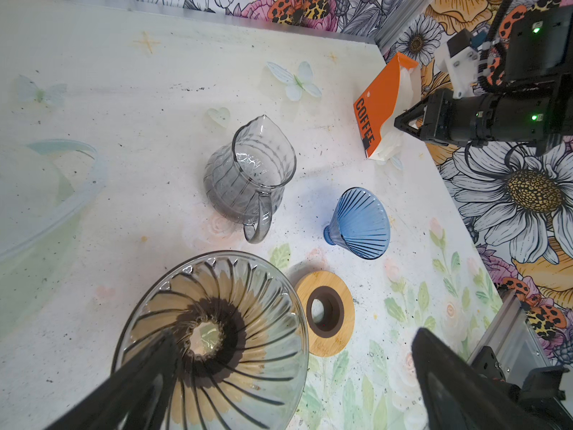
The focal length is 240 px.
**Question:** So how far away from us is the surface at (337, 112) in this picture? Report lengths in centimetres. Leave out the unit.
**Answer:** 49.2

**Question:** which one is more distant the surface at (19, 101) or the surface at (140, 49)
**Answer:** surface at (140, 49)

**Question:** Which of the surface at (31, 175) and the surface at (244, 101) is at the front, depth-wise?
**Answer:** surface at (31, 175)

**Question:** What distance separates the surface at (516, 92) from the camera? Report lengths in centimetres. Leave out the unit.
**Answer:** 27.4

